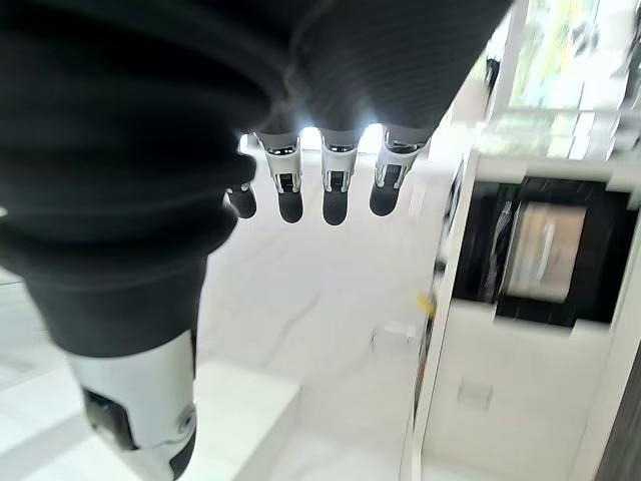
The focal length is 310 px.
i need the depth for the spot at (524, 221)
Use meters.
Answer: 1.3 metres.
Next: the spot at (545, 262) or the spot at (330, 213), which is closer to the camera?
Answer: The spot at (330, 213).
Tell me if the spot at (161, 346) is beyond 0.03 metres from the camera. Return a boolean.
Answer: True
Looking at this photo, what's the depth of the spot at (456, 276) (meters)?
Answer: 1.4 metres.
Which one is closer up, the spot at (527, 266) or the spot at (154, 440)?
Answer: The spot at (154, 440).
